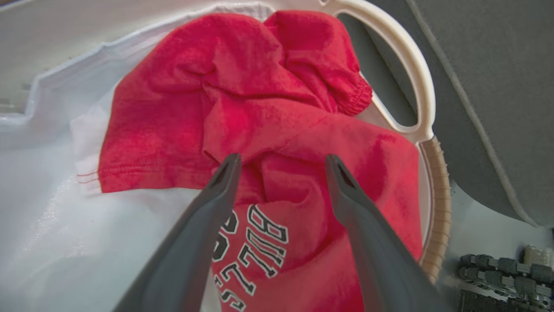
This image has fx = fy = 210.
Let me know the depth of the basket seen at [437, 195]. (Unit: millimeters) Digits only.
143
What distance is the clothing seen at [259, 87] from the camera at? (Unit: millimeters) Digits only.
132
What depth does the camera see the white sheet seen at [65, 224] at? (Unit: millimeters) Digits only.
129
